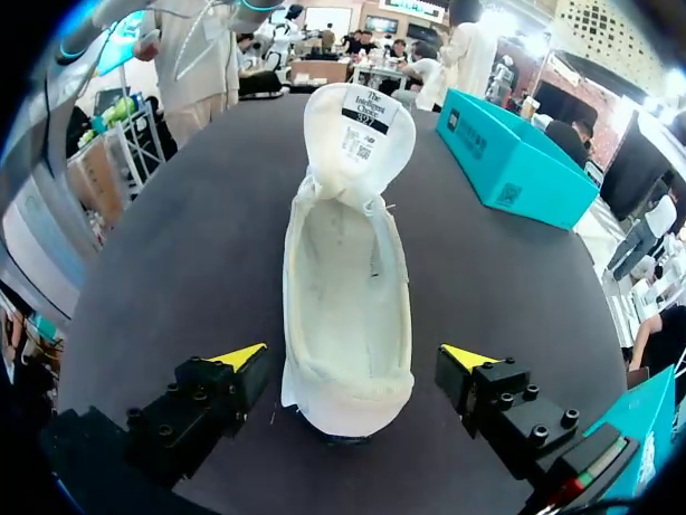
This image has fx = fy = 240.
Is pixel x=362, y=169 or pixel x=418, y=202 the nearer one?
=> Pixel x=362, y=169
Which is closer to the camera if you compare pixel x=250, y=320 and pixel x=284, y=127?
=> Pixel x=250, y=320
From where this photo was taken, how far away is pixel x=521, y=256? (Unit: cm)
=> ~29 centimetres
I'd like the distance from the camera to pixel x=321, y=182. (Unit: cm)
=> ~17 centimetres
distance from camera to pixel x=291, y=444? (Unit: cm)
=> ~14 centimetres
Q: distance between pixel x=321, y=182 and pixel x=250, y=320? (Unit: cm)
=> ~14 centimetres
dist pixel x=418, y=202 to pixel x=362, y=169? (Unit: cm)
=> ~20 centimetres
